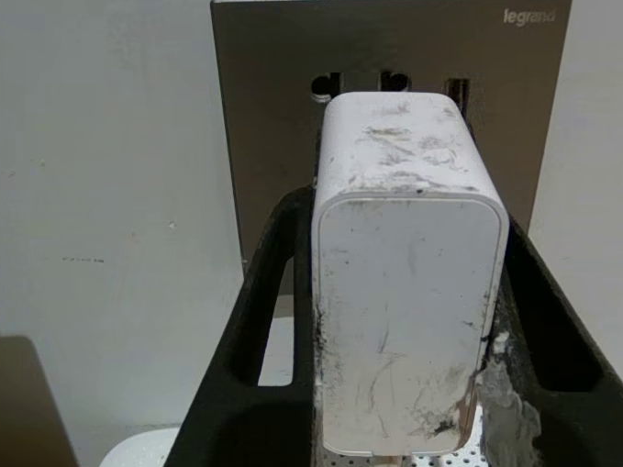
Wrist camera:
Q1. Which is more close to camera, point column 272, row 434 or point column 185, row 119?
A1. point column 272, row 434

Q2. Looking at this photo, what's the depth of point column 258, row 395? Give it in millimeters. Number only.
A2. 79

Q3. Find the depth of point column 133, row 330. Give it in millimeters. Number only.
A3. 206

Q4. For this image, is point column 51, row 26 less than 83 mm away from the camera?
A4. no

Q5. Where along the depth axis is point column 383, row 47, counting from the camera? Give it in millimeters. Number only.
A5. 148

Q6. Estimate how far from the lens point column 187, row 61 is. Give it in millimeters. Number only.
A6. 158

